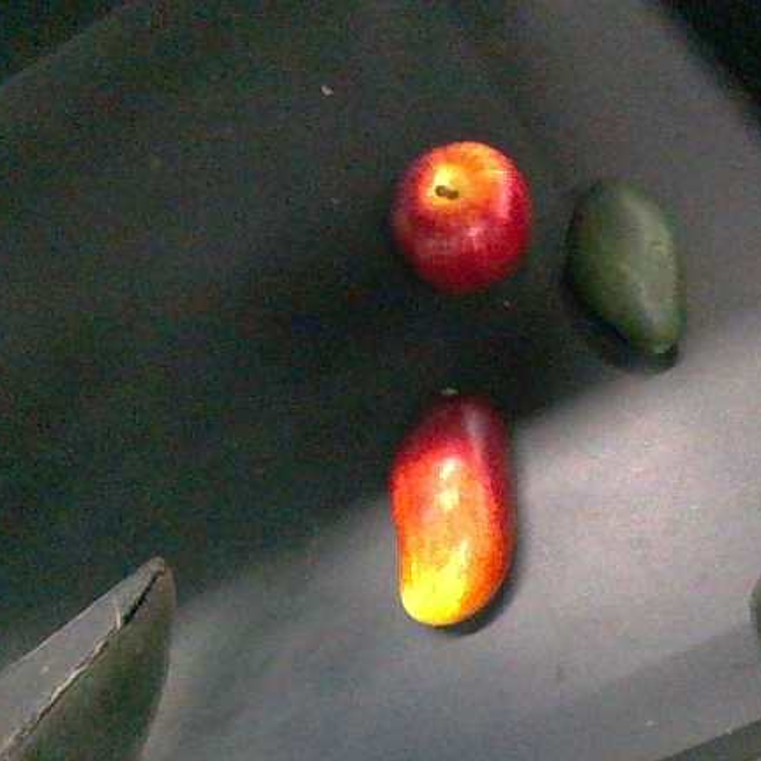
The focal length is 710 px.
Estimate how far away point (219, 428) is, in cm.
45.5
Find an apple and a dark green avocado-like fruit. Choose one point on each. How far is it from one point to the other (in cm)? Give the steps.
Apple: pixel (461, 214), depth ≈ 37.3 cm
Dark green avocado-like fruit: pixel (625, 263), depth ≈ 36.2 cm
Offset in the image plane ≈ 8.9 cm
Depth offset = 37.3 − 36.2 = 1.1 cm
Total distance = √(offset in the image plane² + depth offset²) = √(8.9² + 1.1²) = 9.0 cm
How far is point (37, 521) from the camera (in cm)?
47.4
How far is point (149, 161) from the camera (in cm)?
54.0
